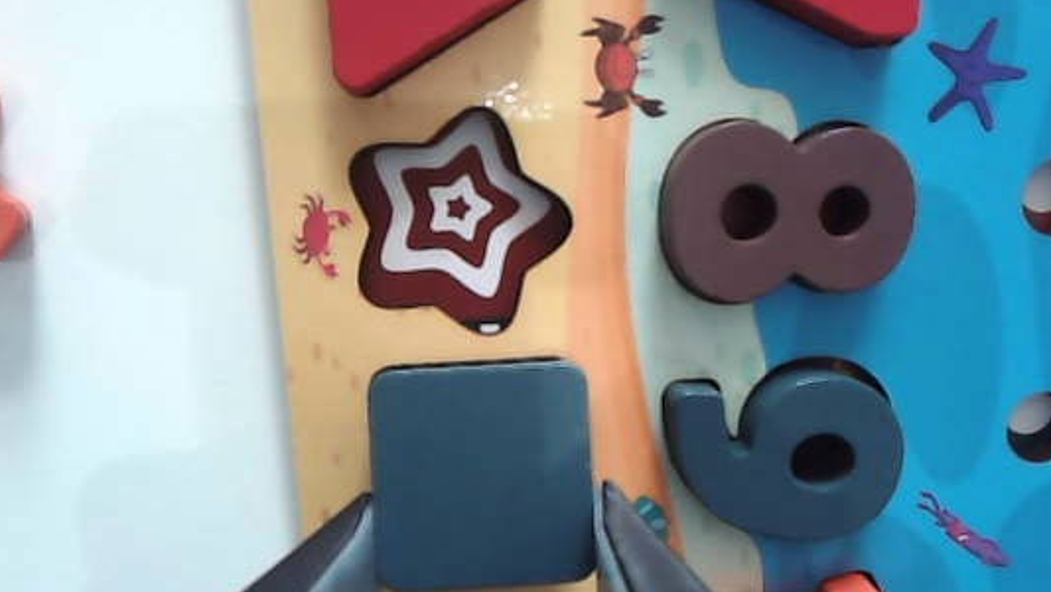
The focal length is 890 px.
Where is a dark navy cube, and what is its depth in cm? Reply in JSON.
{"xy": [482, 443], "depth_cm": 11.7}
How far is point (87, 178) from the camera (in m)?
0.138
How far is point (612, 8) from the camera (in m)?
0.135
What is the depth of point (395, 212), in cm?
14.5
